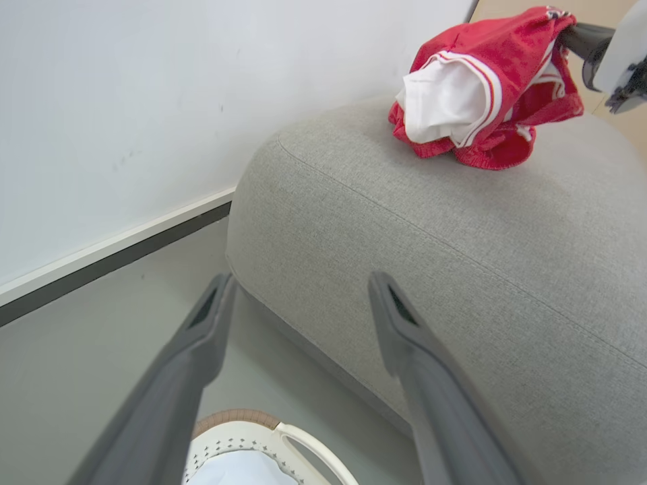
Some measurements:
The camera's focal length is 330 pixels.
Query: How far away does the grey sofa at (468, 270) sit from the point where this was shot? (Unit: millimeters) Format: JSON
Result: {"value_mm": 327}
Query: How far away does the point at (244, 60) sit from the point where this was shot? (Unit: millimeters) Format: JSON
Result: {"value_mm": 594}
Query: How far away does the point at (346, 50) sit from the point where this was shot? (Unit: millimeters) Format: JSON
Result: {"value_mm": 837}
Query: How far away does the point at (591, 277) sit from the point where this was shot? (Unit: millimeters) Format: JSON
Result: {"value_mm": 322}
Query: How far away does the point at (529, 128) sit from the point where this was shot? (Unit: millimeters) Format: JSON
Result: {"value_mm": 383}
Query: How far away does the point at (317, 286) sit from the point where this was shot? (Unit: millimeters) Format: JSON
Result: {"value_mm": 406}
